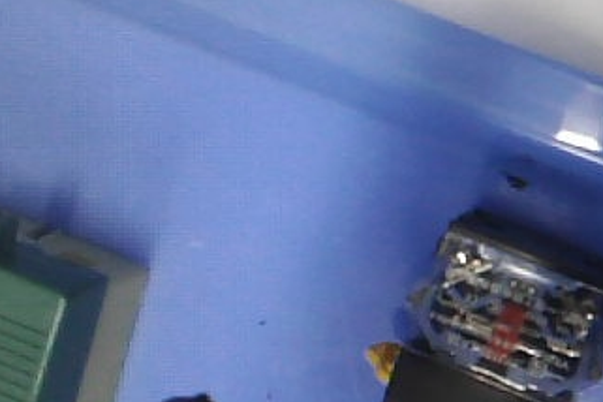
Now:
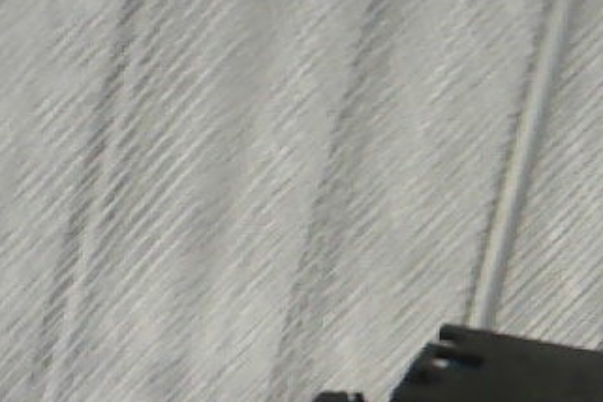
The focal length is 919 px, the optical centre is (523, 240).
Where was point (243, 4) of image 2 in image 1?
out of view
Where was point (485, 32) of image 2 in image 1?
out of view
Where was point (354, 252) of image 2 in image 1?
out of view
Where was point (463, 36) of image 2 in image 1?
out of view
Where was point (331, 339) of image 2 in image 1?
out of view
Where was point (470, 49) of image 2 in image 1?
out of view
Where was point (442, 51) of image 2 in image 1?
out of view
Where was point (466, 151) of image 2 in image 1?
out of view
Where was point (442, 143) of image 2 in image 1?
out of view
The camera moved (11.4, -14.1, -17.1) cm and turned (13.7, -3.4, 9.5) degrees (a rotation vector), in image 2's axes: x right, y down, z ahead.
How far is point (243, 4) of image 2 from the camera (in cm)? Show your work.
Match in image 1: out of view, so can't triangulate
Depth ~ 35.6 cm
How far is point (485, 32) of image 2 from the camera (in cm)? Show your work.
Match in image 1: out of view, so can't triangulate
Depth ~ 34.4 cm
